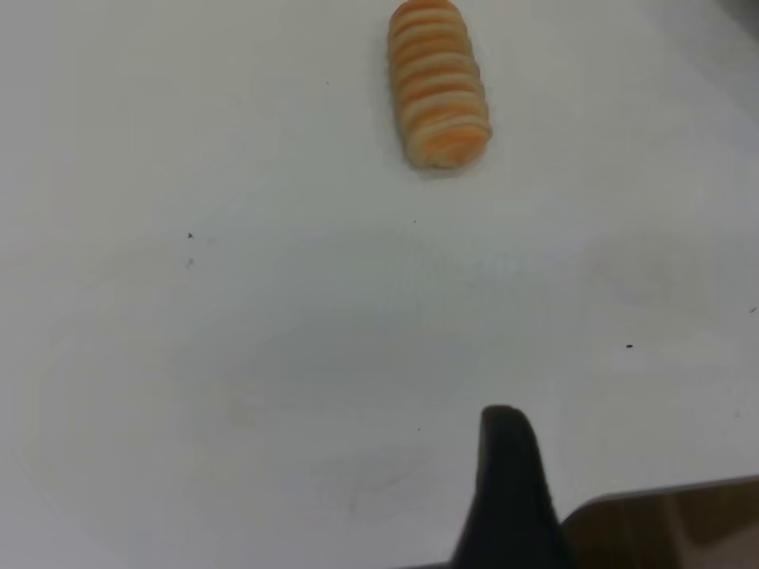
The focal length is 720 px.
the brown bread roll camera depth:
49.6 cm
